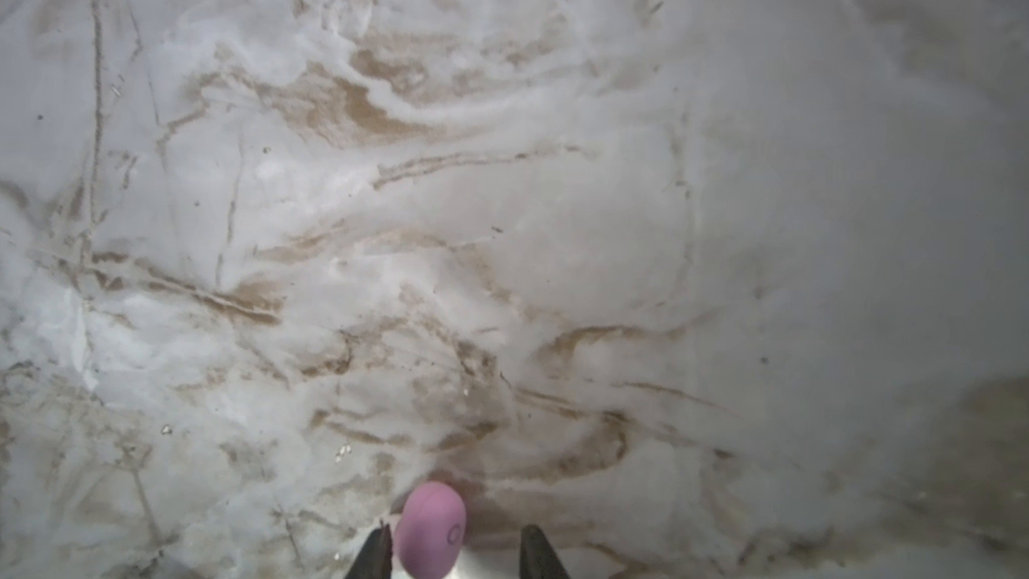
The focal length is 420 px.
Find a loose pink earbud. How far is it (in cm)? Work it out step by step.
Location: (428, 539)
Edge pixels: (398, 520), (462, 544)
Size in pixels = √((462 − 398)² + (544 − 520)²) = 68 px
Real size ≈ 1.6 cm
Distance from the camera = focal length × real size / size in pixels = 420 × 1.6 / 68 = 9.9 cm
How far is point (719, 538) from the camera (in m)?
0.092
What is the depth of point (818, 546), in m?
0.087
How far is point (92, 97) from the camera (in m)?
0.144
